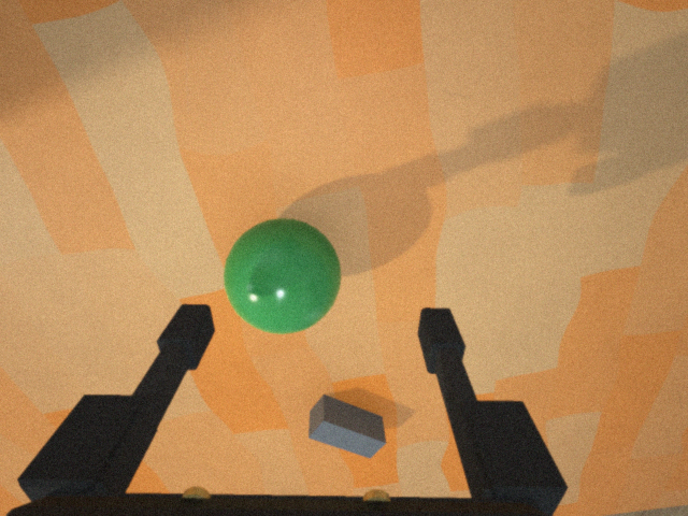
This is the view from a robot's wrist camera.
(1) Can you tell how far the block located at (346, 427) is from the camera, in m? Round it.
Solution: I'd say 0.25 meters.
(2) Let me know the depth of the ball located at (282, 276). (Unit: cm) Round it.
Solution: About 15 centimeters.
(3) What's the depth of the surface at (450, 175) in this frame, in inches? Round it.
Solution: It's roughly 7 inches from the lens.
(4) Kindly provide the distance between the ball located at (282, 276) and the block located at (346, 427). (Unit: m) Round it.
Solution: ~0.15 meters
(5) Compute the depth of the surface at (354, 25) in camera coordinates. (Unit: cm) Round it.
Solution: Roughly 15 centimeters.
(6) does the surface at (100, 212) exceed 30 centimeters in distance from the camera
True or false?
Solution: false
